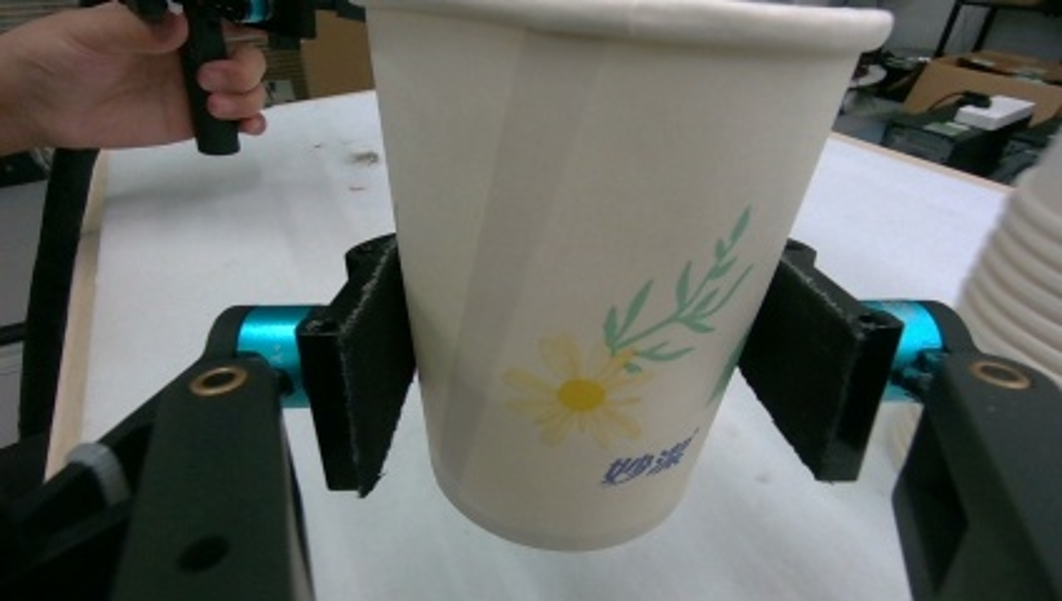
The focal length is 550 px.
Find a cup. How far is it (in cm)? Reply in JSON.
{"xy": [607, 126], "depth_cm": 5.5}
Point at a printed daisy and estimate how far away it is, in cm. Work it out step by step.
Location: (569, 401)
Edge pixels: (511, 388), (626, 393)
Span in pixels = √((626 - 511)² + (393 - 388)²) = 115 px
Real span ≈ 1.5 cm
Depth = focal length × real span / span in pixels = 550 × 1.5 / 115 = 7.2 cm
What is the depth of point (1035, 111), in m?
1.892
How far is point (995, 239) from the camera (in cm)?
14.4
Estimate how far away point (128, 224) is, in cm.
32.7
